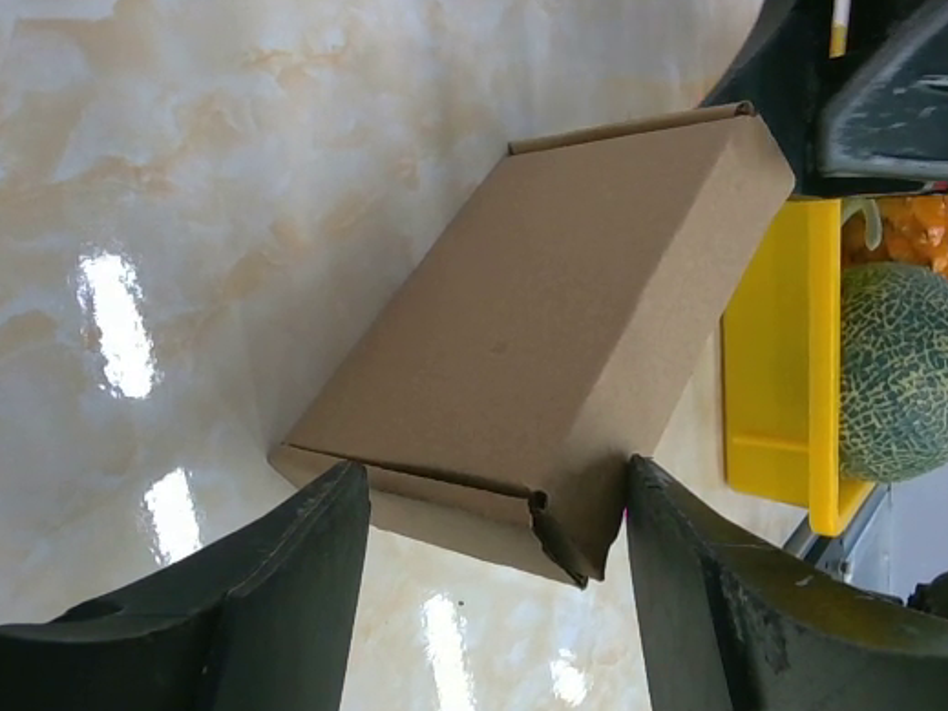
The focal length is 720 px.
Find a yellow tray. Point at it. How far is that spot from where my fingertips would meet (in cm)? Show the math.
Where the fingertips would meet: at (492, 479), depth ≈ 14.9 cm
Yellow tray: at (780, 322), depth ≈ 35.8 cm
Forward = object depth − fingertip depth = 35.8 − 14.9 = 20.9 cm
Right of the fingertips ≈ 14.6 cm
Down from the fingertips ≈ -5.1 cm
Straight-line distance = √(forward² + right² + down²) = √(20.9² + 14.6² + (-5.1)²) = 26.0 cm
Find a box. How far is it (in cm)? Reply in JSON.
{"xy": [528, 362], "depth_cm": 15.4}
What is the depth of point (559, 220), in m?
0.191
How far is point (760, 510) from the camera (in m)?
0.458
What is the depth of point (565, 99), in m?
0.264
